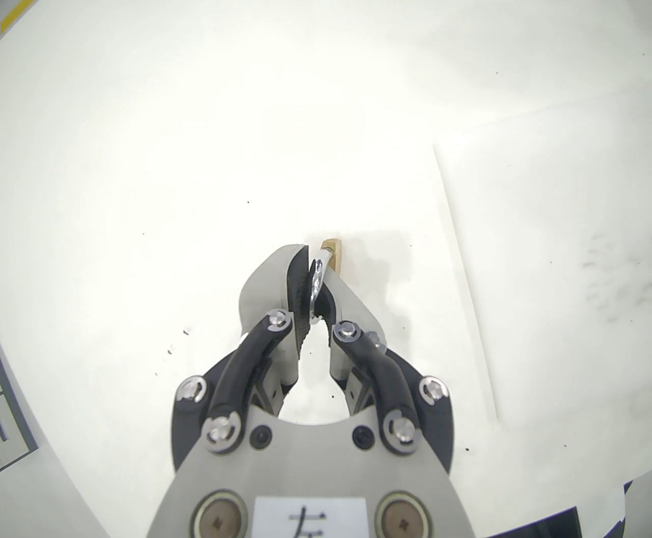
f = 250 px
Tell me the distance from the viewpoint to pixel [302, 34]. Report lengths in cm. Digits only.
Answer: 15.4
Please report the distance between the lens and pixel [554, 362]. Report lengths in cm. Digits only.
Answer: 15.6
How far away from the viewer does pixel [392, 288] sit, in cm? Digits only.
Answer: 16.5
